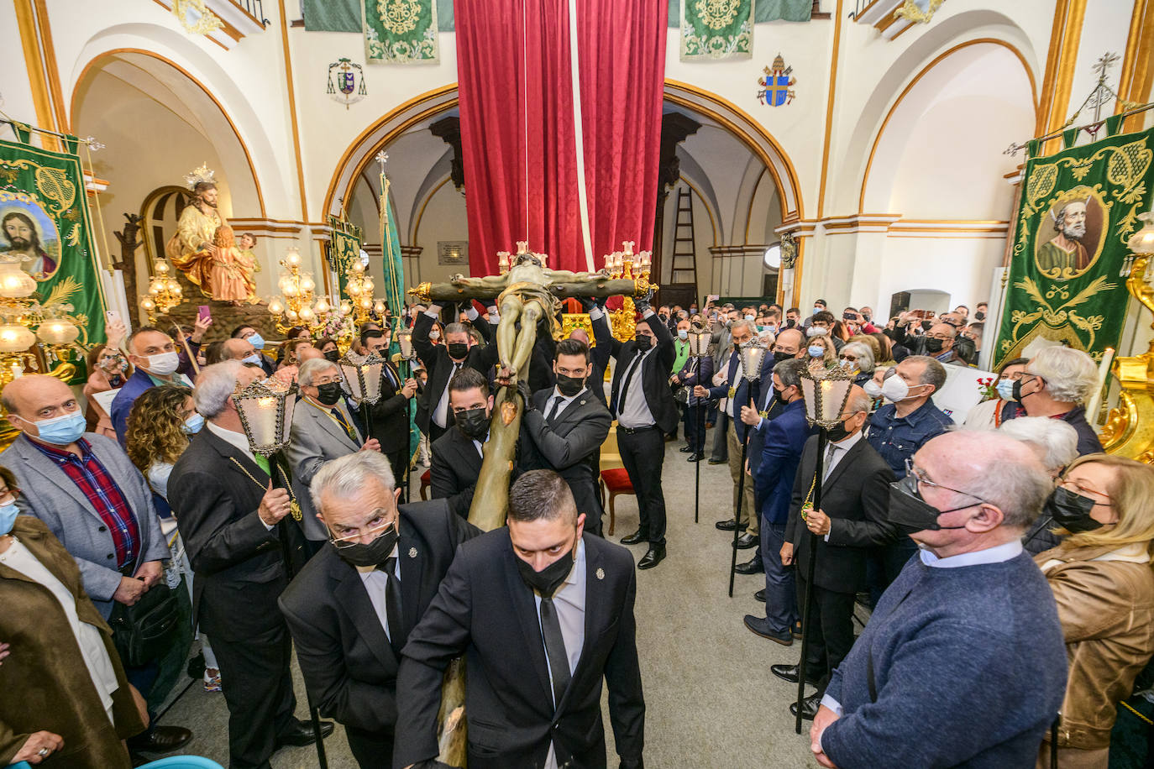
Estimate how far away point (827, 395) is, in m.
2.477
